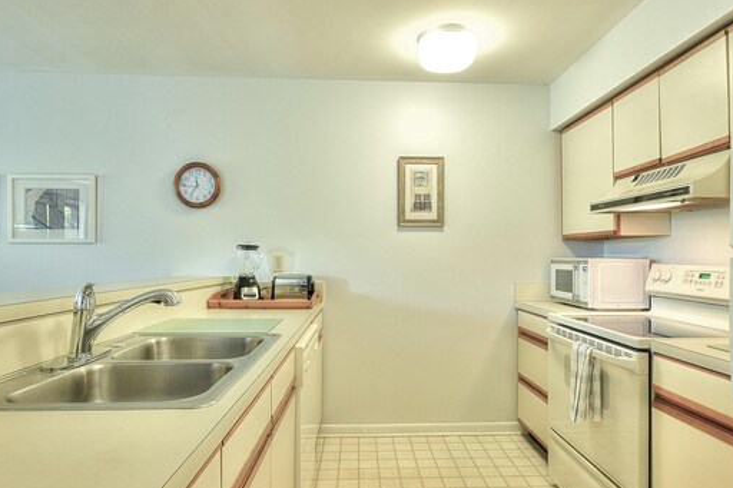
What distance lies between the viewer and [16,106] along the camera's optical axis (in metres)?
2.77

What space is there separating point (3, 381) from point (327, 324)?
188 cm

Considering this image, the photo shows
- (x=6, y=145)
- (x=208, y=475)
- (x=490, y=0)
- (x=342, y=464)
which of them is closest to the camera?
(x=208, y=475)

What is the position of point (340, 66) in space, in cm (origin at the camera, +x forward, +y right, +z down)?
(263, -16, -110)

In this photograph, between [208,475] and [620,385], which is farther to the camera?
[620,385]

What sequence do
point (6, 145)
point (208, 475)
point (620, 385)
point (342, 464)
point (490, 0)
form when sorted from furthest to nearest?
point (6, 145) → point (342, 464) → point (490, 0) → point (620, 385) → point (208, 475)

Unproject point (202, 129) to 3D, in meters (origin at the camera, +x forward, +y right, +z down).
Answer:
(2.81, -1.08, -0.75)

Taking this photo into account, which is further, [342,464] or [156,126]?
[156,126]

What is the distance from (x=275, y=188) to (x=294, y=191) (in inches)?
4.9

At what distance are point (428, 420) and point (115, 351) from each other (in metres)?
2.03

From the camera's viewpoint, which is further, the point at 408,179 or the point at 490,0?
the point at 408,179

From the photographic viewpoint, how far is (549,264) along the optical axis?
280 cm

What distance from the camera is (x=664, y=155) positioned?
1851 millimetres

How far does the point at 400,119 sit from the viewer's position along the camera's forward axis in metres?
2.83

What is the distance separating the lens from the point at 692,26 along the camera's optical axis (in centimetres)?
164

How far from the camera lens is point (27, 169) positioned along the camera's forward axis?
277 cm

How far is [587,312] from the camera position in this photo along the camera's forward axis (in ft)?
7.21

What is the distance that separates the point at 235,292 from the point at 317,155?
1038mm

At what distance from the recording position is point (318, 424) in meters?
2.53

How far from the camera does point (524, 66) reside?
2583 millimetres

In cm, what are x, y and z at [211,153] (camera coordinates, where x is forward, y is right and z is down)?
(281, -102, -59)

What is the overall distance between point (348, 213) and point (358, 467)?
154 cm

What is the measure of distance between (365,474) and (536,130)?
2.42 meters
